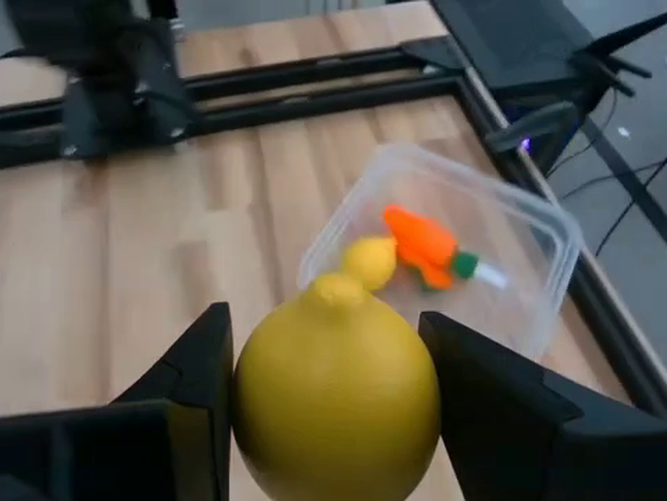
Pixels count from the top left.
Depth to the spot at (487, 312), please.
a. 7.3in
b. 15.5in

b. 15.5in

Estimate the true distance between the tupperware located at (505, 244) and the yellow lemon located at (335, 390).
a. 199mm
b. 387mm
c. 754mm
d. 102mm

b. 387mm

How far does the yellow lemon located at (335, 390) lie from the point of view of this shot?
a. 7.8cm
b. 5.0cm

a. 7.8cm

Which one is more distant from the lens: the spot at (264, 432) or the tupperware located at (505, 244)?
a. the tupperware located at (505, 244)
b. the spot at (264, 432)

a. the tupperware located at (505, 244)

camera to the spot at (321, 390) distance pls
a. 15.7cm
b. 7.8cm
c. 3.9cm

b. 7.8cm

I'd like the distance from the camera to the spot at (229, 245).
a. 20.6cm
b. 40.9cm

b. 40.9cm

